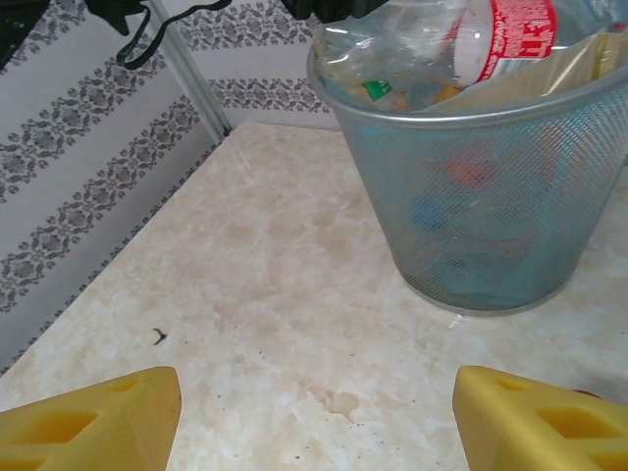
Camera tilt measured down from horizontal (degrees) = 46
